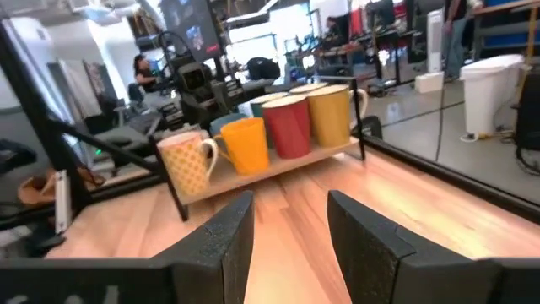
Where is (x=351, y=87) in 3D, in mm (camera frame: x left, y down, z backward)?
(-172, -136, -565)

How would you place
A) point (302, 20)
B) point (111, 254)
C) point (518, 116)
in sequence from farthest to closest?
1. point (302, 20)
2. point (518, 116)
3. point (111, 254)

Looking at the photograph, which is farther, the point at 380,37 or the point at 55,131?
the point at 380,37

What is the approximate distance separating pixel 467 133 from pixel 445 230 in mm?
2722

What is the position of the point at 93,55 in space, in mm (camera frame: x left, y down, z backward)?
(3027, -1699, -4724)

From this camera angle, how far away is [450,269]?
0.045 meters

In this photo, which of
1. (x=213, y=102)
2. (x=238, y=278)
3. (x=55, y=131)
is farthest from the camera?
(x=55, y=131)

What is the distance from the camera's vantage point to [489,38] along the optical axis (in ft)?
11.866

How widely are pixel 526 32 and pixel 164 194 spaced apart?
4.497 meters

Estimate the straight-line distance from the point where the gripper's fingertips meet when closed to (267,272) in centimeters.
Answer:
29.1

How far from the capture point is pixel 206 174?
20.88 inches

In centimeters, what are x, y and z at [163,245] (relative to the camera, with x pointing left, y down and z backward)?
(18.1, 15.8, -47.3)

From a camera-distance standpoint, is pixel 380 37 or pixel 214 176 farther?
pixel 380 37

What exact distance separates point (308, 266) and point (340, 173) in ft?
0.864

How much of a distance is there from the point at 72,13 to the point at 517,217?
591.9 cm

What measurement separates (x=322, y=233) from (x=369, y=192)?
13.4 centimetres

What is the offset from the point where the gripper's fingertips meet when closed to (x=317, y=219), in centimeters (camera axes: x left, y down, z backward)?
(-7.0, 8.9, -34.1)

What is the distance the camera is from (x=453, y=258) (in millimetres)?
58

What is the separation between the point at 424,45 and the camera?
4.628m

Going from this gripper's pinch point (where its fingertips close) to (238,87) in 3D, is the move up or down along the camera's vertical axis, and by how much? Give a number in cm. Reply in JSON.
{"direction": "up", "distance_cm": 16.5}

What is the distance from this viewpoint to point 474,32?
374.6cm

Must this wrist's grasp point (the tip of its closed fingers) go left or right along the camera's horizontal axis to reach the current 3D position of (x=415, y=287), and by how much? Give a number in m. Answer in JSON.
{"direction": "right", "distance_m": 0.018}

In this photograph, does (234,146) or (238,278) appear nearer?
(238,278)

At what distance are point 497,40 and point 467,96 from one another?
1.890 meters

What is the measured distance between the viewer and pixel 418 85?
418.1cm

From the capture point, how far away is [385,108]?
12.592 feet

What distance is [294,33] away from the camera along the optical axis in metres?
4.946
